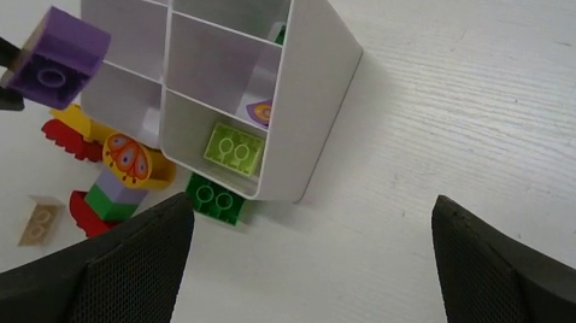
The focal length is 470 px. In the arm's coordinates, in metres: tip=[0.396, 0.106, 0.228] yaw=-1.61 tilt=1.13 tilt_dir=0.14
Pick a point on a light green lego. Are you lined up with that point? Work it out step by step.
Light green lego: pixel (235, 150)
Where the gripper would land if lowered vertically: (427, 233)
Gap right in the image: about -0.150 m
Gap up in the image: about 0.068 m
Image right, in the arm's axes = (cos(yaw), sin(yaw)) = (cos(-1.61), sin(-1.61)) = (-0.039, -0.999)
Image up, in the arm's axes = (-sin(yaw), cos(yaw)) = (0.999, -0.039)
Move = gap right * image right + gap up * image up = -0.150 * (-0.039, -0.999) + 0.068 * (0.999, -0.039) = (0.074, 0.147) m
New position = tip + move = (0.396, 0.106) + (0.074, 0.147) = (0.470, 0.253) m
Length of the move = sqrt(0.074^2 + 0.147^2) = 0.165 m
Lined up (within 0.02 m)? 0.165 >= 0.02, so no
